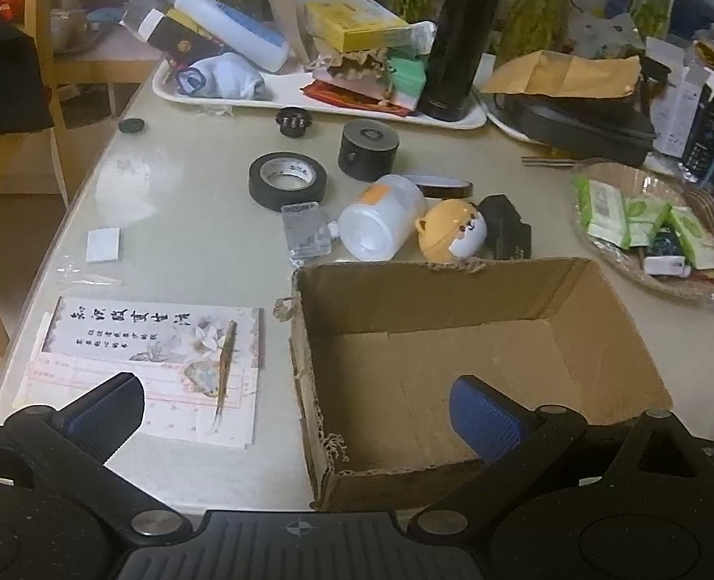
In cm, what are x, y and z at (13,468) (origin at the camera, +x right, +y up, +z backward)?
(-6.4, -3.6, -7.1)

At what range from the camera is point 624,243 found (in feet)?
1.482

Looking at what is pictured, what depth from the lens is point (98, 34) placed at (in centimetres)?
80.2

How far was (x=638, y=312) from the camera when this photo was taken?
1.424ft

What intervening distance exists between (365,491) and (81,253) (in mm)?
290

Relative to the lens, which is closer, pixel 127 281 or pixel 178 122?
pixel 127 281

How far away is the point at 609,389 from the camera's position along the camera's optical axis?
0.316m

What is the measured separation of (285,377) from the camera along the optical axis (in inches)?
12.53

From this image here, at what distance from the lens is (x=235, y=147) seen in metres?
0.480

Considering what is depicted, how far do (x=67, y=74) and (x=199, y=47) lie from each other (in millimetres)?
431

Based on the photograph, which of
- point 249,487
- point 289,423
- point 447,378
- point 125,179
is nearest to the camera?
point 249,487

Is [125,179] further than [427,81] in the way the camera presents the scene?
No

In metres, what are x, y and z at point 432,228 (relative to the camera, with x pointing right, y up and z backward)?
(0.062, 0.049, -0.387)

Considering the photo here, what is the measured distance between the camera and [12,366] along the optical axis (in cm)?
26.9

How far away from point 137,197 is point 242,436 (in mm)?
250

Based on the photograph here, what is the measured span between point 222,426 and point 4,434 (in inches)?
8.68

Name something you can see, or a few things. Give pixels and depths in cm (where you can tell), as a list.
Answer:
- black cylinder [368, 148]: 45.1 cm
- white tray [238, 99]: 51.4 cm
- yellow dog-face case [452, 229]: 38.3 cm
- black tape roll [287, 181]
- white bottle [378, 220]: 36.6 cm
- small black box [504, 226]: 41.5 cm

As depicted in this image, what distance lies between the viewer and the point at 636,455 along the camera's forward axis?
7.6cm
